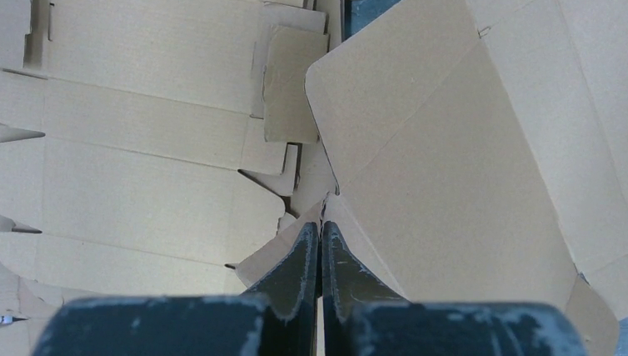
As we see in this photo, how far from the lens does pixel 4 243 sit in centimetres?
33.1

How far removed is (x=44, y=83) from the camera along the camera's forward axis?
1.019ft

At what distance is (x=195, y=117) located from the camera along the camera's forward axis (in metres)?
0.31

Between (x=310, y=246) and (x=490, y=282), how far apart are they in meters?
0.21

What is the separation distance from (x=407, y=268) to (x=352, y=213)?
0.191 ft

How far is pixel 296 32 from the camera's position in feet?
0.89

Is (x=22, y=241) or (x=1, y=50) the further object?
(x=22, y=241)

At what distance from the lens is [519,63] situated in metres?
0.27

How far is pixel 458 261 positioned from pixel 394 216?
71 mm

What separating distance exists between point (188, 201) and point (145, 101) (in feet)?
0.30

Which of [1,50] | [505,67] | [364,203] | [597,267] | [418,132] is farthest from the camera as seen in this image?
[597,267]

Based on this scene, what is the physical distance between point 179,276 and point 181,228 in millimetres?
47

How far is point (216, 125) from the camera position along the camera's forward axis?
0.31 metres

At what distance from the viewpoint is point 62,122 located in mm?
314

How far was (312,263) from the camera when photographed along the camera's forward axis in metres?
0.10

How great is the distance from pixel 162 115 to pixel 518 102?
29.4cm

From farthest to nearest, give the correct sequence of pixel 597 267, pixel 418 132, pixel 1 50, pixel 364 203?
1. pixel 597 267
2. pixel 1 50
3. pixel 418 132
4. pixel 364 203

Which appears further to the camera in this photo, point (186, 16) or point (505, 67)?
point (186, 16)

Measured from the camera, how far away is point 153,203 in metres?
0.32

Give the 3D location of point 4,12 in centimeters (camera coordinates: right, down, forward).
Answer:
(-24.2, -12.9, 29.0)

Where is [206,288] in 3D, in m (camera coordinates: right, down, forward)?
(-0.100, 0.103, 0.336)

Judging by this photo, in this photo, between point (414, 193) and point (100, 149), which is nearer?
point (414, 193)

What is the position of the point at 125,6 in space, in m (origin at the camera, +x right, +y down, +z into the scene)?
(-0.155, -0.141, 0.301)
